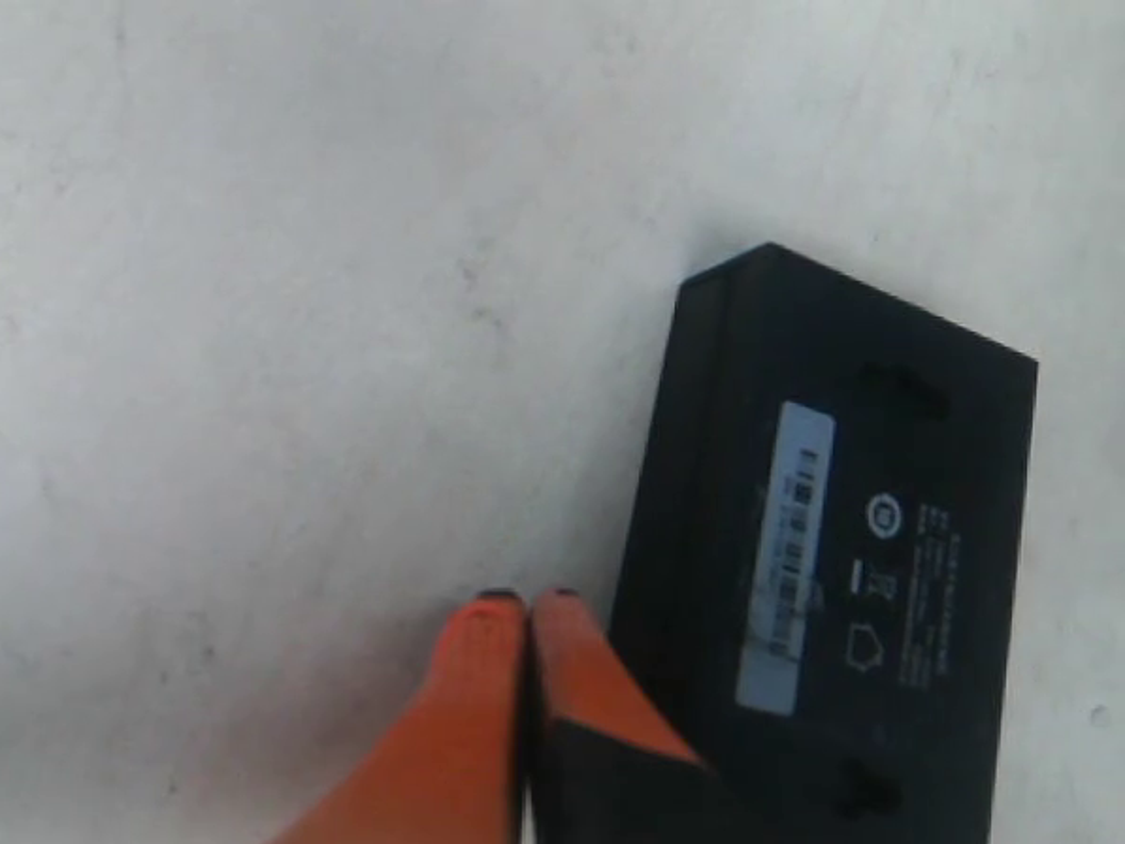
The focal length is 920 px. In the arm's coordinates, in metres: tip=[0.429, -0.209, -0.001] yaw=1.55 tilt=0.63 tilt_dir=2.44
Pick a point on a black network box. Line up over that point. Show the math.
Black network box: at (813, 607)
Going straight down, the gripper lands at: (503, 649)
Offset right in the image ~ 0.034 m
Offset up in the image ~ 0.007 m
Image right, in the arm's axes = (cos(yaw), sin(yaw)) = (cos(1.55), sin(1.55)) = (0.021, 1.000)
Image up, in the arm's axes = (-sin(yaw), cos(yaw)) = (-1.000, 0.021)
Move = offset right * image right + offset up * image up = 0.034 * (0.021, 1.000) + 0.007 * (-1.000, 0.021) = (-0.006, 0.034) m
New position = tip + move = (0.429, -0.209) + (-0.006, 0.034) = (0.423, -0.175) m
Distance to move = sqrt((-0.006)**2 + 0.034**2) = 0.035 m
Lined up already (within 0.02 m)? 0.035 >= 0.02, so no
